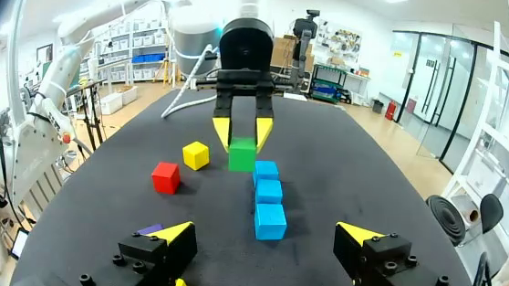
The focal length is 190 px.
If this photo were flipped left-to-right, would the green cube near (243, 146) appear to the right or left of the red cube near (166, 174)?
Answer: Left.
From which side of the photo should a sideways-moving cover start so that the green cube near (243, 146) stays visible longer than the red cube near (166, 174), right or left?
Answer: Left.
